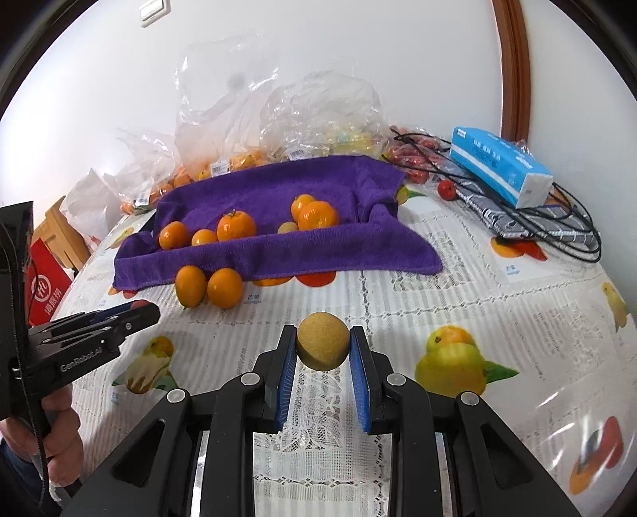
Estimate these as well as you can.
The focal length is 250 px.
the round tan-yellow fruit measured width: 24 millimeters
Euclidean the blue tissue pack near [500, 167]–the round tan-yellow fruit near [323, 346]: 314 millimeters
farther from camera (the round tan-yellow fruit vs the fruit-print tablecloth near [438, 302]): the fruit-print tablecloth
